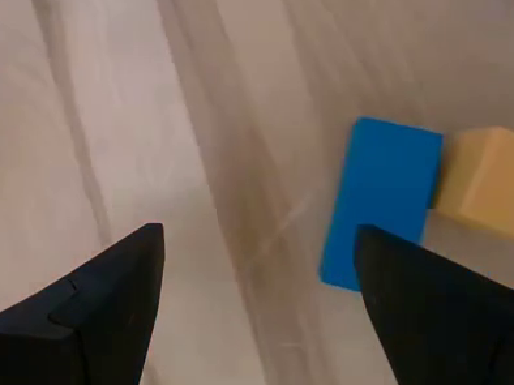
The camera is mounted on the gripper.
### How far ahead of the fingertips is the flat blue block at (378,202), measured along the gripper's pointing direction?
3.8 centimetres

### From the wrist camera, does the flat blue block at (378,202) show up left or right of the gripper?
Right

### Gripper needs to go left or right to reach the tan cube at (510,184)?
Right

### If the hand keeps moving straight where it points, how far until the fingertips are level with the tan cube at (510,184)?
2.4 centimetres

